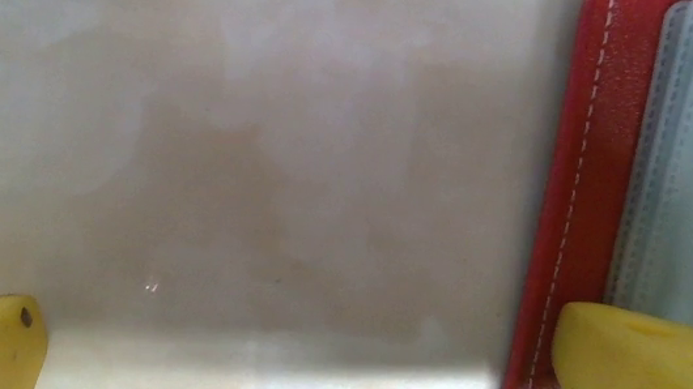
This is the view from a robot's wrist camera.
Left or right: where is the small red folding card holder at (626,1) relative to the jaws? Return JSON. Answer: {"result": "right"}
